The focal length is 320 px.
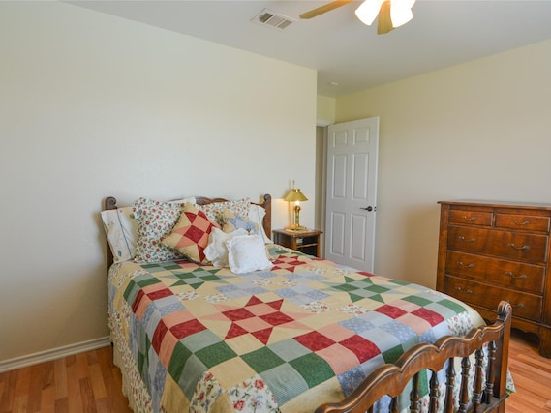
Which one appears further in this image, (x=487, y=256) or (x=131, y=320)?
(x=487, y=256)

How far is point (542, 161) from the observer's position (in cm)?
277

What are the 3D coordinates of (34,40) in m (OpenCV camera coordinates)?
(-1.61, -1.11, 2.09)

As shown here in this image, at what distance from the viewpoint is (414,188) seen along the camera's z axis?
3702mm

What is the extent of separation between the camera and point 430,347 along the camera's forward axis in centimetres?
112

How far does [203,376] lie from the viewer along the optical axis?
978 millimetres

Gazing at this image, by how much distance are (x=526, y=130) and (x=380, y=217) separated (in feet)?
5.59

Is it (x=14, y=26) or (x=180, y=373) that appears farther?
(x=14, y=26)

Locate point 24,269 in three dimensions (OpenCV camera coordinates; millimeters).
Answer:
(-1709, 428, 2123)

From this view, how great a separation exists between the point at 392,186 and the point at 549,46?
1827 mm

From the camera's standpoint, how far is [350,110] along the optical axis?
14.3ft

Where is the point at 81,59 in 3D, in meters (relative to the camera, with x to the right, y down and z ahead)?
(-1.39, -1.06, 2.25)

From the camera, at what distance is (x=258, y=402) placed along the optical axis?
0.88 meters

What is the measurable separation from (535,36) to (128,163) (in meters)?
3.41

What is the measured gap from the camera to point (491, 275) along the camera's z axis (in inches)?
104

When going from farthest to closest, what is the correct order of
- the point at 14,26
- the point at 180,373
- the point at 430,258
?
the point at 430,258
the point at 14,26
the point at 180,373

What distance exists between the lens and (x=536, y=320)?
242 centimetres

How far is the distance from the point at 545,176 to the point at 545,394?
1.71m

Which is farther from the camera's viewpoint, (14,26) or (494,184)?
(494,184)

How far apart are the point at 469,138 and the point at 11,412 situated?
13.4 ft

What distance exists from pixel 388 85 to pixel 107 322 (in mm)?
3817

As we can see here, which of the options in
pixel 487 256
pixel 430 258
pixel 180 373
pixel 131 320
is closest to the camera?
pixel 180 373

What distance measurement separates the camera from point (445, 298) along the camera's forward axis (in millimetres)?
1601
